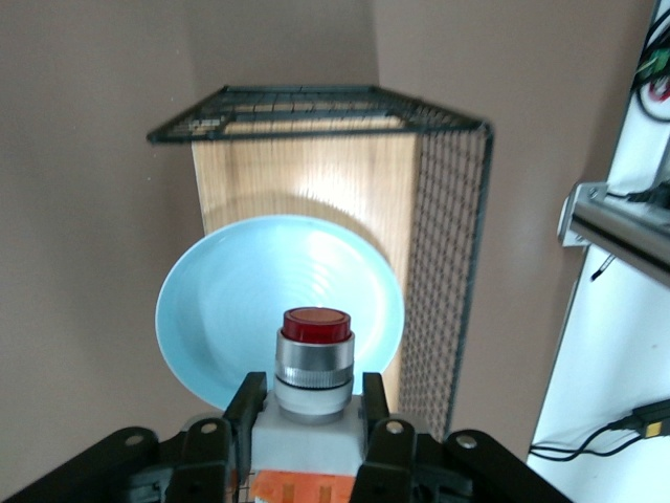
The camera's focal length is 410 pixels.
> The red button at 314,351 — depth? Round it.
Maybe 13 centimeters.
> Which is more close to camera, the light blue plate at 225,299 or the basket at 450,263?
Going with the light blue plate.
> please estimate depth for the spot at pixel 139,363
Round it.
Maybe 51 centimeters.
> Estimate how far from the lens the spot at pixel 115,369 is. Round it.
Approximately 51 centimeters.
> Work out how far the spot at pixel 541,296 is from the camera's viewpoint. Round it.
I'd say 55 centimeters.
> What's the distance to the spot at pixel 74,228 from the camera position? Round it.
Maybe 43 centimeters.
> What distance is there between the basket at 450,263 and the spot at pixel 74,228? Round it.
I get 43 centimeters.
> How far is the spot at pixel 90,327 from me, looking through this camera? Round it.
About 48 centimeters from the camera.
